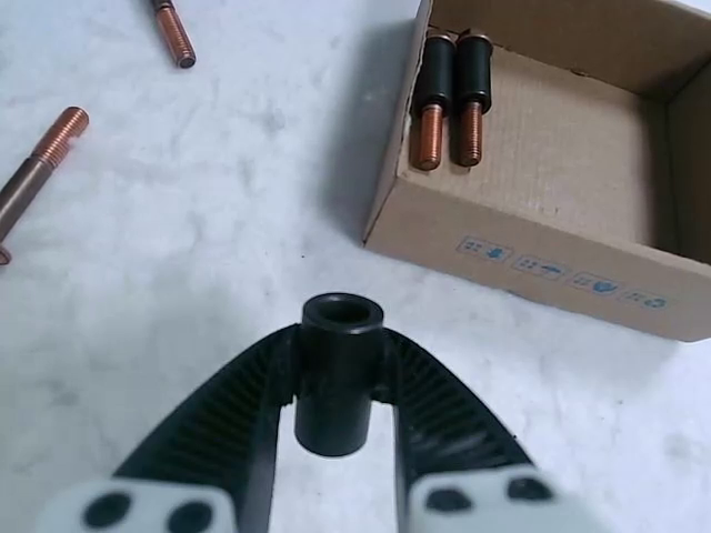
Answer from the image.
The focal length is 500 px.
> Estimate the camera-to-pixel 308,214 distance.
208 mm
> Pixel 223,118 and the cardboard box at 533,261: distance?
143 mm
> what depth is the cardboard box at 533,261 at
187 mm
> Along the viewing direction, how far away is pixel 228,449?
88 mm
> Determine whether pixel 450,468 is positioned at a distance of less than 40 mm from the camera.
no
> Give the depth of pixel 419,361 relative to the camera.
117 mm
